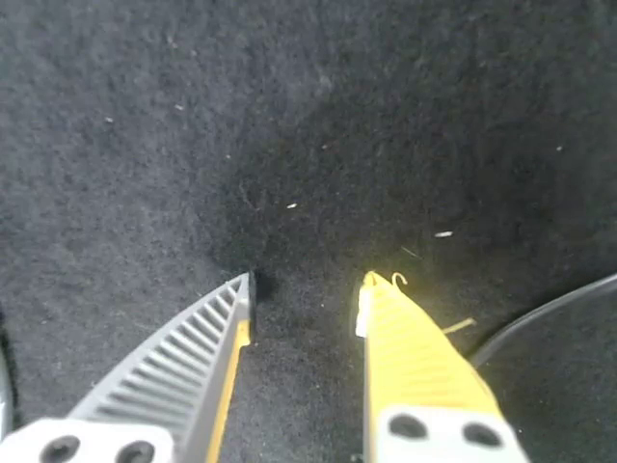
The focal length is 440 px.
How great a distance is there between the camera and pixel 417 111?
0.098 m

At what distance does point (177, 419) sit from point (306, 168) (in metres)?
0.058

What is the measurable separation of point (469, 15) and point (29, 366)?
14.4cm

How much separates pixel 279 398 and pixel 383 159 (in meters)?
0.080

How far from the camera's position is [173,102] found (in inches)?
3.72

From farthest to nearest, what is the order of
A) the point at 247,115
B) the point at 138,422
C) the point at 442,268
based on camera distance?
the point at 442,268, the point at 247,115, the point at 138,422

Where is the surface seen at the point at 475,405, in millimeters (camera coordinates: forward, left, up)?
(76, -31, -31)

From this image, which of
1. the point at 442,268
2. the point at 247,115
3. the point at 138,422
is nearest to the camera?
the point at 138,422

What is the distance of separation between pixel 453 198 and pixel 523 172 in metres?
0.017

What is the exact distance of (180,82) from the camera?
3.65 inches

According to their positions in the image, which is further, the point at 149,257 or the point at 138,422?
the point at 149,257

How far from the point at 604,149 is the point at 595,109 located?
0.011m

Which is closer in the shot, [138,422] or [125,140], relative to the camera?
[138,422]

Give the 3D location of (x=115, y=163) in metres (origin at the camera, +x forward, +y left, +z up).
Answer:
(0.100, 0.041, 0.014)

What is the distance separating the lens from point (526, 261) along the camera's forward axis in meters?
0.117

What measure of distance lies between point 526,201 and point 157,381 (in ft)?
0.309

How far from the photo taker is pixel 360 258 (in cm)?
11.4

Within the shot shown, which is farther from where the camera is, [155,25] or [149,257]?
[149,257]

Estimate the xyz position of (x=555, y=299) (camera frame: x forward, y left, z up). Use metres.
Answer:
(0.123, -0.072, -0.020)

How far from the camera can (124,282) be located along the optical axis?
115mm

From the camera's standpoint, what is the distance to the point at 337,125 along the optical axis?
98mm

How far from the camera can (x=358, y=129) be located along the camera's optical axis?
0.099 metres

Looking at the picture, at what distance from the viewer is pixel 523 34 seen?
9.1 cm
